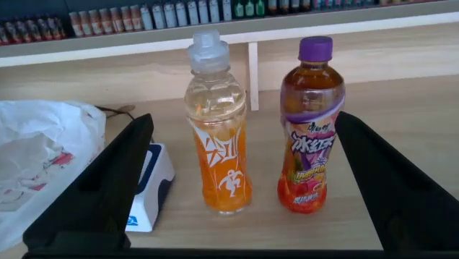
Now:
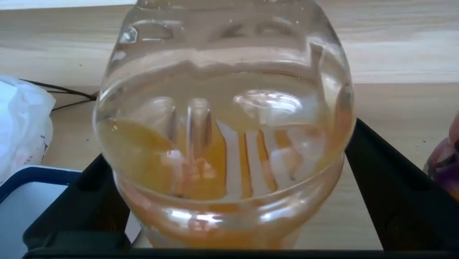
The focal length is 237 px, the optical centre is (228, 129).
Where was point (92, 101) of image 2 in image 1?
[119, 114]
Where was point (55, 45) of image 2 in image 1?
[90, 77]
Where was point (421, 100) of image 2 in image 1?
hidden
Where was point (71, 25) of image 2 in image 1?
[102, 63]
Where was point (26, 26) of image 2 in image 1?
[70, 66]
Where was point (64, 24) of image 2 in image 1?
[98, 62]
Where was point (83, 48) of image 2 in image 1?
[110, 78]
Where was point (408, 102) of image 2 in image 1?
hidden
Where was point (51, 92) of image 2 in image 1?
hidden
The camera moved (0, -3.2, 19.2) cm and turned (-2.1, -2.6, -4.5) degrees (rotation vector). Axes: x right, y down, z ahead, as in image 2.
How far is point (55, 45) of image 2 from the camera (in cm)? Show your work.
Same point in image 1: (90, 77)
Lens distortion: small
With the camera's turn undone = (90, 77) rotated by (2.1, 2.6, 4.5) degrees = (108, 59)
Parallax in x = 108 − 55 = 53 px
Pixels from centre = 108 − 228 = -120 px
Depth = (focal length × move right − pixels from centre × move ahead) ÷ parallax = (237 × 0 − (-120) × 19.2) ÷ 53 = (0 − (-2304)) ÷ 53 = 2304 ÷ 53 = 43.5 cm
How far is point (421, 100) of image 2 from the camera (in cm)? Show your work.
Same point in image 1: hidden, so can't triangulate
Depth ≈ 36.0 cm
